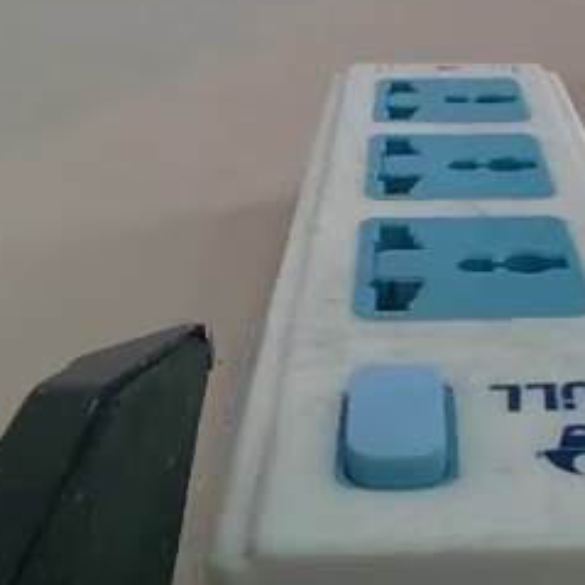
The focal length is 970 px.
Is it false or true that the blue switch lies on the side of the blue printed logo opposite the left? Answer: false
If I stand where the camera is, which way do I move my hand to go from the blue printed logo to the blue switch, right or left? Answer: left
